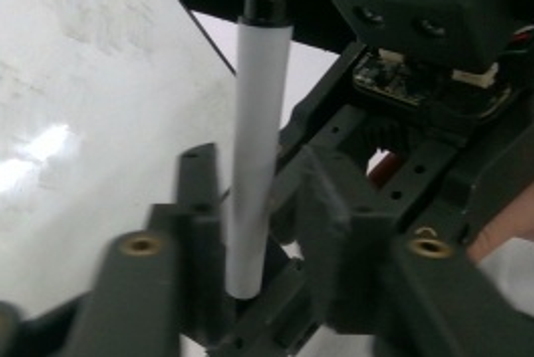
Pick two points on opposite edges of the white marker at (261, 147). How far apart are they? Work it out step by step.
True span: about 1.0 cm
Endpoints: (234, 145), (276, 149)
Span in the image = sqrt((276 - 234)^2 + (149 - 145)^2) = 42 px
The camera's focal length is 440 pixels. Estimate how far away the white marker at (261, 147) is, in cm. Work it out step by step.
Distance from the camera = focal length * true span / span in the image = 440 * 1.0 / 42 = 10.5 cm
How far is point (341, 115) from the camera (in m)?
0.148
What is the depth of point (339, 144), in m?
0.143
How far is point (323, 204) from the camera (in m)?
0.089
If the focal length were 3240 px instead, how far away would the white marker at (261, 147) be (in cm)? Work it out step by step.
Distance from the camera = focal length * true span / span in the image = 3240 * 1.0 / 42 = 77.1 cm
